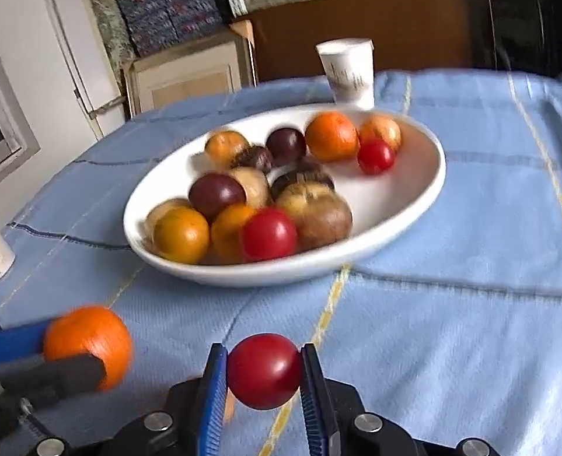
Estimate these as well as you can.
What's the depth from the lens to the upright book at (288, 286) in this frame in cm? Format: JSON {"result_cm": null}
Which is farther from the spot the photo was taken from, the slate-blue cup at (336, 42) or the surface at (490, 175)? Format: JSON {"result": null}
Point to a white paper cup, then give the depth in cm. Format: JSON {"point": [348, 71], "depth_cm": 41.3}
